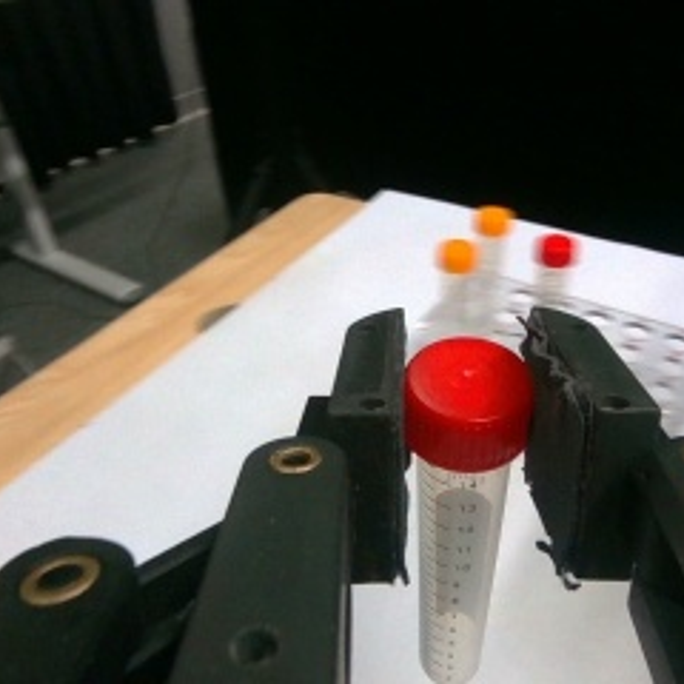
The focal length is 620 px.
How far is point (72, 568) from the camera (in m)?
0.06
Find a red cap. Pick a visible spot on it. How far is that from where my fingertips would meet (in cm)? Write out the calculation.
Where the fingertips would meet: at (460, 384), depth: about 11.4 cm
Red cap: at (468, 389), depth: about 9.3 cm
Forward = object depth - fingertip depth = 9.3 - 11.4 = -2.1 cm
Right of the fingertips: about 0.0 cm
Down from the fingertips: about -0.1 cm
Total distance = sqrt(forward^2 + right^2 + down^2) = sqrt((-2.1)^2 + 0.0^2 + (-0.1)^2) = 2.1 cm
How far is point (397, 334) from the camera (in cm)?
10.1
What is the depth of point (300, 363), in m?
0.45
